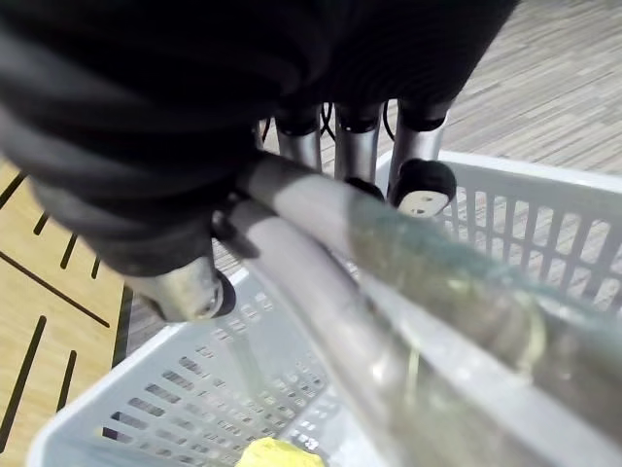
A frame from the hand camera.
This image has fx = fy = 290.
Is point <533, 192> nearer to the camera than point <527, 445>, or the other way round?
point <527, 445>
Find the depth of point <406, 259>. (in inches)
2.7 in
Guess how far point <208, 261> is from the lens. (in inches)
3.3 in
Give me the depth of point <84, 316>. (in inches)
31.7 in
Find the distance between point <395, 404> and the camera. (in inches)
2.6 in
